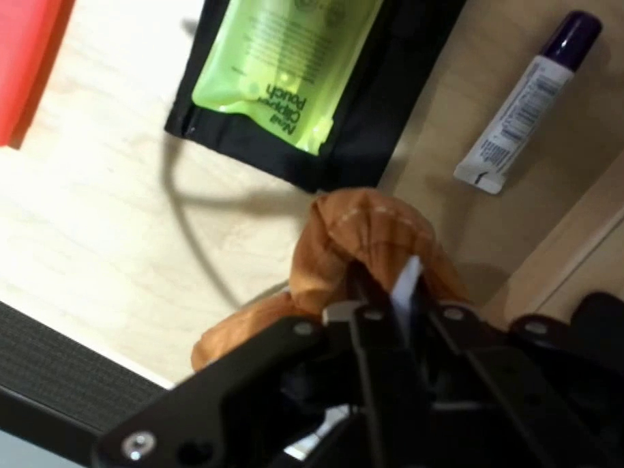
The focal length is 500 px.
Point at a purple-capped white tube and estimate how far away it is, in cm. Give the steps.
Pixel: (513, 123)
Edges: (512, 89), (547, 111)
Apparent size = sqrt((547 - 512)^2 + (111 - 89)^2) = 41 px
Physical size ≈ 1.8 cm
Distance from the camera = focal length * physical size / apparent size = 500 * 1.8 / 41 = 22.0 cm
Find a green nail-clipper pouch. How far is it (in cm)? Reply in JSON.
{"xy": [288, 74], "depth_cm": 21.1}
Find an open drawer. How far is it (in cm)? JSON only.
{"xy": [63, 218], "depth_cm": 26.9}
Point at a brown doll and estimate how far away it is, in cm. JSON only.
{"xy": [349, 239], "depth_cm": 16.1}
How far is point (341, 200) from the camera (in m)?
0.174
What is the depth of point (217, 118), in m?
0.222
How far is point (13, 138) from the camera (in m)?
0.253
